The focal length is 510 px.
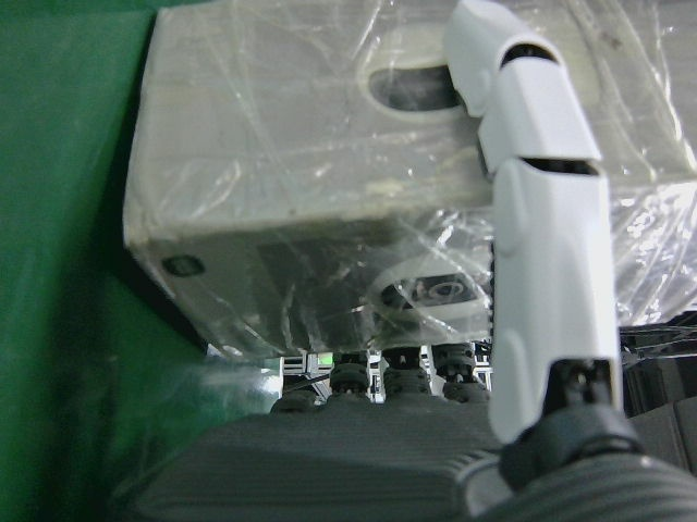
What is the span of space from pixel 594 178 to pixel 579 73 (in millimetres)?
55

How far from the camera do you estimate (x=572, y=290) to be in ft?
0.23

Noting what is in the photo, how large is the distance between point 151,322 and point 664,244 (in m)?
0.13

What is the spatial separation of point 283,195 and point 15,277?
4.8 cm

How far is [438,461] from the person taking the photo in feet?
0.25

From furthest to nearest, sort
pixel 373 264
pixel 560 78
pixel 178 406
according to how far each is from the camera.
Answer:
pixel 178 406 > pixel 373 264 > pixel 560 78

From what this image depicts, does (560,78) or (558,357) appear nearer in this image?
(558,357)

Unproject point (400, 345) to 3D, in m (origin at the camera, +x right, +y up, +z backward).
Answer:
(0.017, -0.028, -0.173)

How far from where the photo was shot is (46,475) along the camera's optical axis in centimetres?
8.6

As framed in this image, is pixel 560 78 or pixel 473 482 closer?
pixel 473 482

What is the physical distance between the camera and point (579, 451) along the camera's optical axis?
0.206ft

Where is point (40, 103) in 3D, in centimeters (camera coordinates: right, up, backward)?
(-5.3, 2.8, -8.7)

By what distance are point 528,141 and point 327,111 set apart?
49mm

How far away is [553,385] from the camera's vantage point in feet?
0.22

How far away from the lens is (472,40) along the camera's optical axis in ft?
0.33

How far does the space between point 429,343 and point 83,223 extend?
0.11m

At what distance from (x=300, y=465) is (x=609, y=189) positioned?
0.08 meters

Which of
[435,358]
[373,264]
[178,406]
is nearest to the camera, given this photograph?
[373,264]

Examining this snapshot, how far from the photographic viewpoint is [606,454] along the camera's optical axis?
0.203 feet

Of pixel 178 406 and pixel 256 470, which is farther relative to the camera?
pixel 178 406

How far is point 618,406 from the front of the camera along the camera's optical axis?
66 millimetres

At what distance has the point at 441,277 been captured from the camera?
123mm

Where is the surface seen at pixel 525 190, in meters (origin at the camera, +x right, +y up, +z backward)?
(0.027, 0.012, -0.079)
